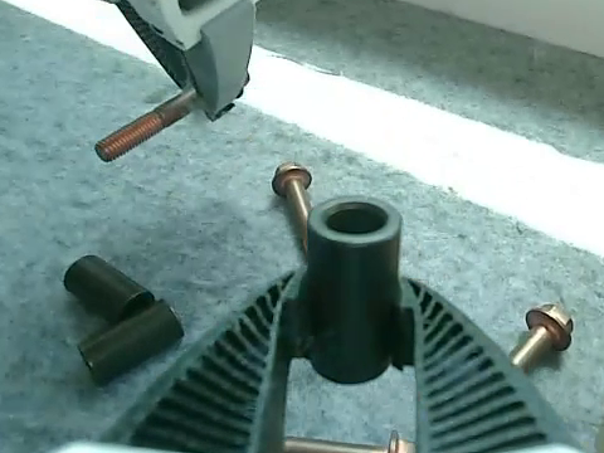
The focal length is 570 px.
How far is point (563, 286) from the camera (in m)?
0.26
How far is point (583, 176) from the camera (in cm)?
32.6
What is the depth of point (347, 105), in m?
0.36
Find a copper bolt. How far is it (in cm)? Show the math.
Location: (167, 113)
Opposite edges: (98, 155), (195, 97)
Span in pixels = √((195 - 98)² + (155 - 97)²) = 113 px
Actual span ≈ 4.4 cm
Depth = focal length × actual span / span in pixels = 570 × 4.4 / 113 = 22.2 cm
